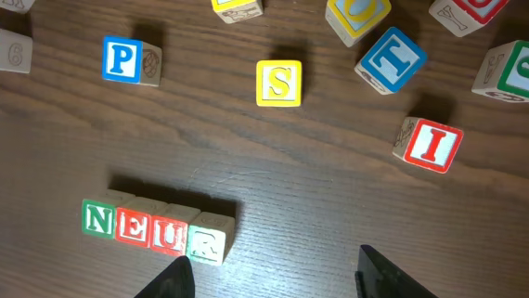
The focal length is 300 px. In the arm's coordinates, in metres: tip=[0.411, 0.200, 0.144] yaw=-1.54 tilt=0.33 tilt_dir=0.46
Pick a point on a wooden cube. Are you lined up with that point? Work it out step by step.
Wooden cube: pixel (429, 140)
Where the gripper would land: (293, 184)
Offset right in the picture ≈ 0.088 m
Offset up in the picture ≈ 0.037 m
Picture right, in the arm's axes = (cos(yaw), sin(yaw)) = (cos(-1.54), sin(-1.54)) = (0.031, -1.000)
Picture up, in the arm's axes = (-sin(yaw), cos(yaw)) = (1.000, 0.031)
Move = offset right × picture right + offset up × picture up = 0.088 × (0.031, -1.000) + 0.037 × (1.000, 0.031) = (0.040, -0.087) m
Goal = tip + move = (0.411, 0.200) + (0.040, -0.087) = (0.451, 0.113) m
Distance to move = √(0.040² + (-0.087)²) = 0.096 m
Lined up (within 0.02 m)? 0.096 ≥ 0.02, so no
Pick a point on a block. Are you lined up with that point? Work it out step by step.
Block: pixel (392, 61)
Where the gripper would land: (293, 184)
Offset right in the picture ≈ 0.063 m
Offset up in the picture ≈ 0.087 m
Picture right, in the arm's axes = (cos(yaw), sin(yaw)) = (cos(-1.54), sin(-1.54)) = (0.031, -1.000)
Picture up, in the arm's axes = (-sin(yaw), cos(yaw)) = (1.000, 0.031)
Move = offset right × picture right + offset up × picture up = 0.063 × (0.031, -1.000) + 0.087 × (1.000, 0.031) = (0.089, -0.060) m
Goal = tip + move = (0.411, 0.200) + (0.089, -0.060) = (0.500, 0.140) m
Distance to move = √(0.089² + (-0.060)²) = 0.107 m
Lined up (within 0.02 m)? 0.107 ≥ 0.02, so no
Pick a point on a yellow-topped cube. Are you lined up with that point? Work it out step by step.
Yellow-topped cube: pixel (278, 72)
Where the gripper would land: (293, 184)
Offset right in the picture ≈ -0.010 m
Offset up in the picture ≈ 0.081 m
Picture right, in the arm's axes = (cos(yaw), sin(yaw)) = (cos(-1.54), sin(-1.54)) = (0.031, -1.000)
Picture up, in the arm's axes = (-sin(yaw), cos(yaw)) = (1.000, 0.031)
Move = offset right × picture right + offset up × picture up = -0.010 × (0.031, -1.000) + 0.081 × (1.000, 0.031) = (0.081, 0.013) m
Goal = tip + move = (0.411, 0.200) + (0.081, 0.013) = (0.492, 0.213) m
Distance to move = √(0.081² + 0.013²) = 0.082 m
Lined up (within 0.02 m)? 0.082 ≥ 0.02, so no
